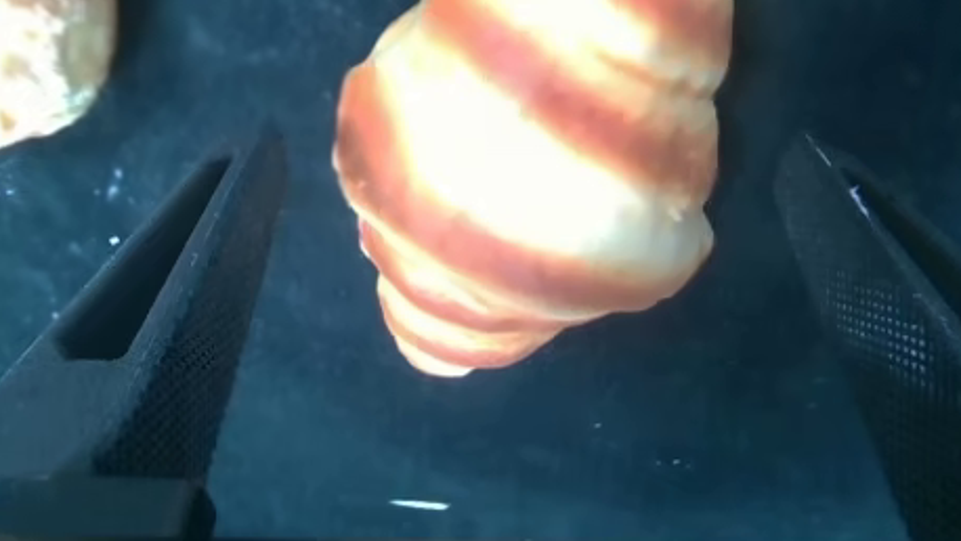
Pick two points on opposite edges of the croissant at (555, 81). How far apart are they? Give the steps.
Actual size: about 6.8 cm
Opposite edges: (370, 56), (715, 103)
Size in the image = sqrt((715 - 370)^2 + (103 - 56)^2) = 348 px
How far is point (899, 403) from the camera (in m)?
0.09
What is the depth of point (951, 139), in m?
0.16
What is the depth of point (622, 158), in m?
0.12
